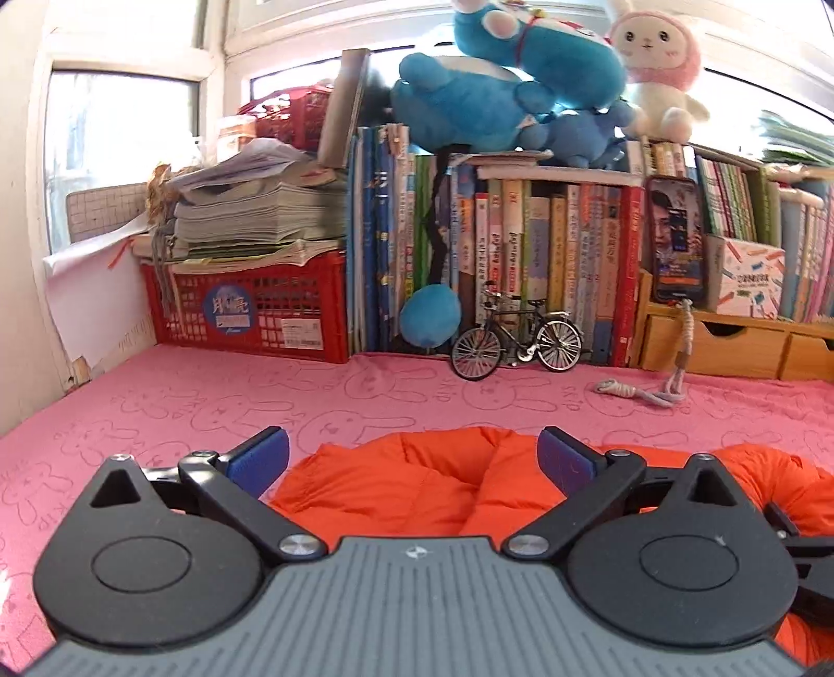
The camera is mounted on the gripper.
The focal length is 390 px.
Between the orange puffer jacket at column 343, row 499 and the red crate at column 265, row 309, what's the distance, in centimetres? Leave out the unit. -> 37
I need the width of the blue ball at column 430, row 318. Use centimetres. Leave out the unit. -> 8
